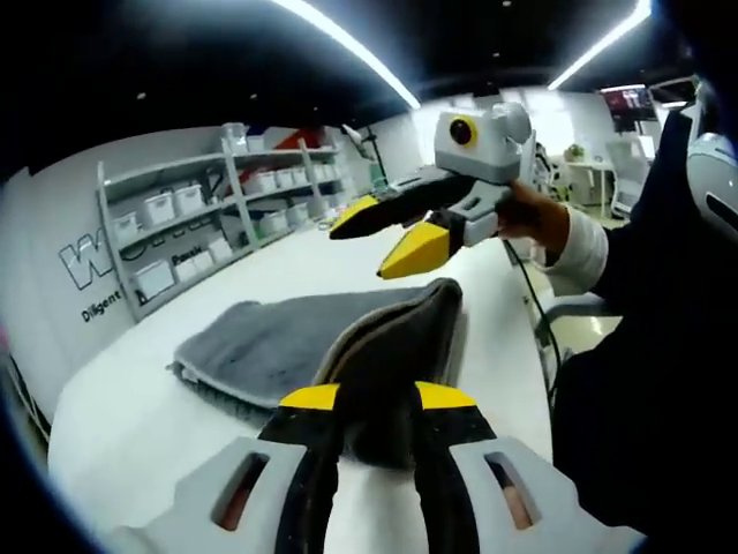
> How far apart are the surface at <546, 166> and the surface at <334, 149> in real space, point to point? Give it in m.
3.87m
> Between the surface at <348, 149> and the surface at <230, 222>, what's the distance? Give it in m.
3.72m
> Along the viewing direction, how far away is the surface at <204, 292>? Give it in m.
0.70m
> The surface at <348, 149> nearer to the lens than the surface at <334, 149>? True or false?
False
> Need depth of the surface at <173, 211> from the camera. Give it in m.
1.58m
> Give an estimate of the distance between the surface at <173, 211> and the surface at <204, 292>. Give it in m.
1.60m
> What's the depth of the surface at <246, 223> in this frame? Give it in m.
2.35m
